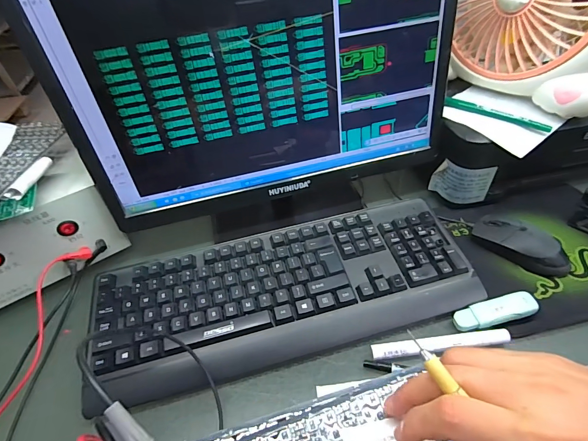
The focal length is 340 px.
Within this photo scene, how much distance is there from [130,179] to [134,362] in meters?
0.203

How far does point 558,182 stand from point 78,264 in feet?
2.265

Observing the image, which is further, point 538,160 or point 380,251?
point 538,160

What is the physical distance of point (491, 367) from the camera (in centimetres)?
18.9

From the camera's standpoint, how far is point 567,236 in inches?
17.72

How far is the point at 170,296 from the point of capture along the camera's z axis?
0.390 meters

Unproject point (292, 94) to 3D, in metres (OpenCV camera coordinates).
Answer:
(-0.001, -0.145, 0.394)

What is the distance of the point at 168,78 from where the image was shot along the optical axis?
0.356 m

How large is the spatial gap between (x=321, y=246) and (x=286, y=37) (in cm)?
23.7

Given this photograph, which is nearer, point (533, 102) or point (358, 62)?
point (358, 62)

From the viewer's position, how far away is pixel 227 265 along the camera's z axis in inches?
16.24

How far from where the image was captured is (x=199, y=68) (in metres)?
0.357

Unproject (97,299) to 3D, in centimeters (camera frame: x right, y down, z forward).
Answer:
(-22.4, 9.0, 39.5)

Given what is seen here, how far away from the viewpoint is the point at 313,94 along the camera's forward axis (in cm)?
39.9

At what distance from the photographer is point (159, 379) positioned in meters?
0.362

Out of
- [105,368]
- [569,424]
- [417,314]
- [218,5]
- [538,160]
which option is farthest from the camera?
[218,5]

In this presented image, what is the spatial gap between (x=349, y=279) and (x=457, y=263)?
0.425ft

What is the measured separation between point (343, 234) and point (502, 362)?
25.8 centimetres

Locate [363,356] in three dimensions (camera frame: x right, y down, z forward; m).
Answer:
(0.074, 0.143, 0.358)

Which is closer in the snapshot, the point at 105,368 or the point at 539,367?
the point at 539,367

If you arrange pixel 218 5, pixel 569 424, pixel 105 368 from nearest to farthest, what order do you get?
1. pixel 569 424
2. pixel 105 368
3. pixel 218 5

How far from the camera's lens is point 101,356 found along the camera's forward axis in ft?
1.156

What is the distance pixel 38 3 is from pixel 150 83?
0.338ft
